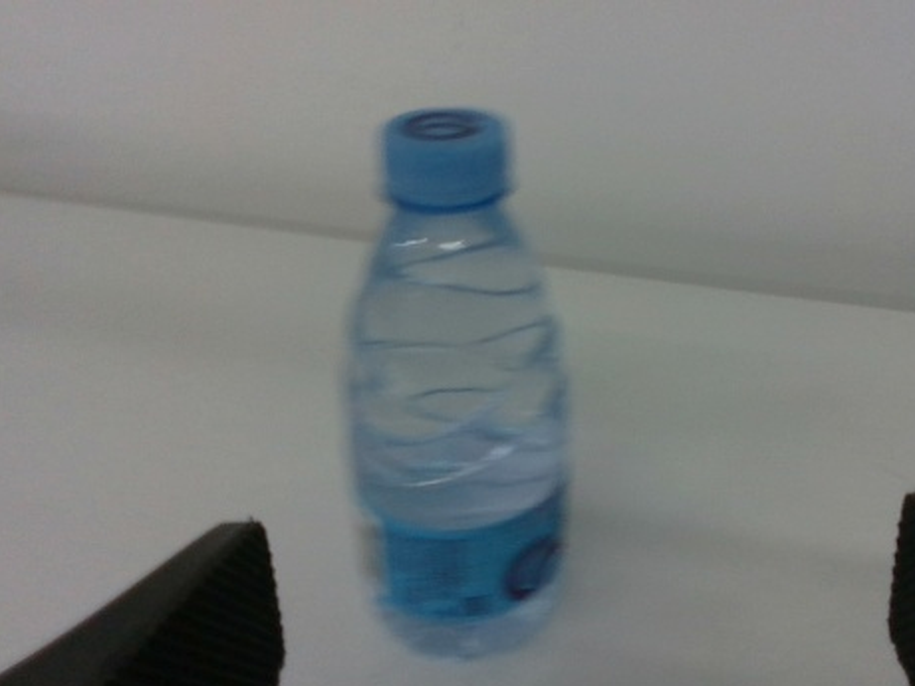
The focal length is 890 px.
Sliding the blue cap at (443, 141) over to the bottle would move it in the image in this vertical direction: down.
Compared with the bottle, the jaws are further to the right in the image.
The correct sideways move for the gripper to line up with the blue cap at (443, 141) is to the left.
